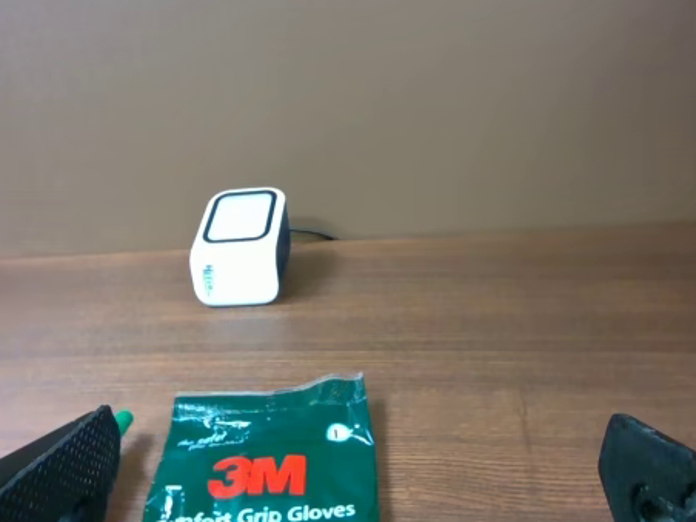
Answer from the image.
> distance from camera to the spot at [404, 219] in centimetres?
62.8 cm.
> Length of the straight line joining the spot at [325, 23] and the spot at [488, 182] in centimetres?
25.9 cm.
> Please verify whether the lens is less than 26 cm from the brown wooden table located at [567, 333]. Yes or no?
No.
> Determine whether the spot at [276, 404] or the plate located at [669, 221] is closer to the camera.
I can't answer that: there isn't a plate in the photo.
